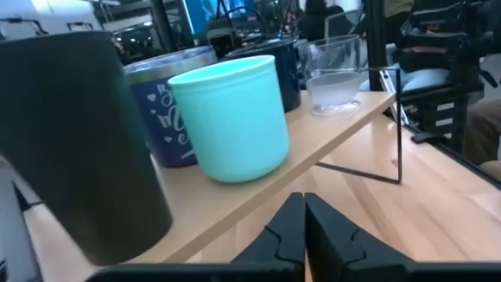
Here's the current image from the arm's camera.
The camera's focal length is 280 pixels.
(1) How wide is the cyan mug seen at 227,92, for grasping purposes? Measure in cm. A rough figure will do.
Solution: 8 centimeters
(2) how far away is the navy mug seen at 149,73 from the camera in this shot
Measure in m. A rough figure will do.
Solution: 0.25 meters
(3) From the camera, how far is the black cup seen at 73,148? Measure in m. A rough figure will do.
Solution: 0.14 meters
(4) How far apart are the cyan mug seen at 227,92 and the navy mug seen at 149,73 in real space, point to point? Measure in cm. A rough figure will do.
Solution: 11 centimeters
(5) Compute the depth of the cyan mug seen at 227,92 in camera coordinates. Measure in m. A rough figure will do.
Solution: 0.19 meters
